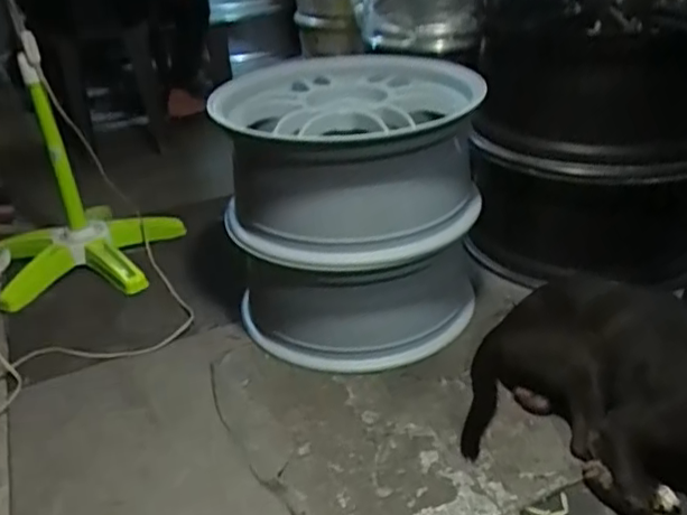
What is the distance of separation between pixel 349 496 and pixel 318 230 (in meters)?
0.40

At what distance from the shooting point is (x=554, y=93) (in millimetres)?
1152

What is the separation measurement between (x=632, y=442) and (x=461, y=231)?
410 mm

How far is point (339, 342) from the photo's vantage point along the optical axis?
3.839 ft

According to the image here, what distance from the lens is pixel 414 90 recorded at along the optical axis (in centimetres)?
112.7

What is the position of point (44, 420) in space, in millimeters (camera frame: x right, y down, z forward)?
(-505, 275, 1105)

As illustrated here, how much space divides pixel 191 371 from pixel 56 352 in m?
0.31

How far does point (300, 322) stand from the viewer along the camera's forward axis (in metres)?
1.18

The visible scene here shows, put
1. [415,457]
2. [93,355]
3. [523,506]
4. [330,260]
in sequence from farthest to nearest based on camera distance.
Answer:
[93,355], [330,260], [415,457], [523,506]

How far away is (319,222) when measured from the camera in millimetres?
1029

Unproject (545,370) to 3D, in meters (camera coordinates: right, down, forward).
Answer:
(0.317, 0.177, 1.027)

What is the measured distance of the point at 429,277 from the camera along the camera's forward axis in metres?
1.10

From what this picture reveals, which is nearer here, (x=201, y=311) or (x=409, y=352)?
(x=409, y=352)

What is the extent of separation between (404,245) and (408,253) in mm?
18

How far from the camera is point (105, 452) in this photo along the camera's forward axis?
3.409 ft

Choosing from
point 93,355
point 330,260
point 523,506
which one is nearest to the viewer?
point 523,506

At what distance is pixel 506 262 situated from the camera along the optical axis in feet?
4.45

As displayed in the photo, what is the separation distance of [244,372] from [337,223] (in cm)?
33.7

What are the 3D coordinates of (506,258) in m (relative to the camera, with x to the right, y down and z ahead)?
(0.336, 0.001, 1.350)

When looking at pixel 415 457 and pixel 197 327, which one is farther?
pixel 197 327

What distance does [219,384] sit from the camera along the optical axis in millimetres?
1133

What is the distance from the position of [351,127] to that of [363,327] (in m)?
0.35

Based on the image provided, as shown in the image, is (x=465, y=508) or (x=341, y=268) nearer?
(x=465, y=508)
